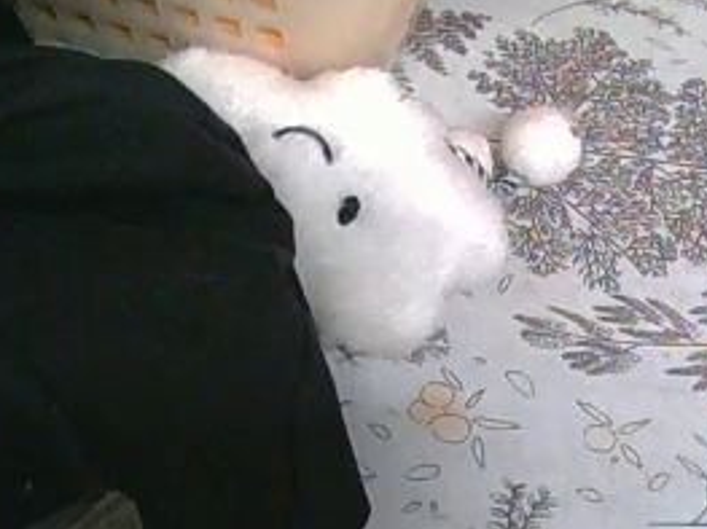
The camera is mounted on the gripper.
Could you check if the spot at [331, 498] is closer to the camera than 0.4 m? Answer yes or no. yes
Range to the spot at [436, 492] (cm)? 25.4 cm
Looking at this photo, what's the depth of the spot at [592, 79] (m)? 0.349 m
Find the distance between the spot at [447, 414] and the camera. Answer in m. 0.268 m
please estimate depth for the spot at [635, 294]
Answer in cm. 29.1 cm
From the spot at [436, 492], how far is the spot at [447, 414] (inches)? 0.9 in
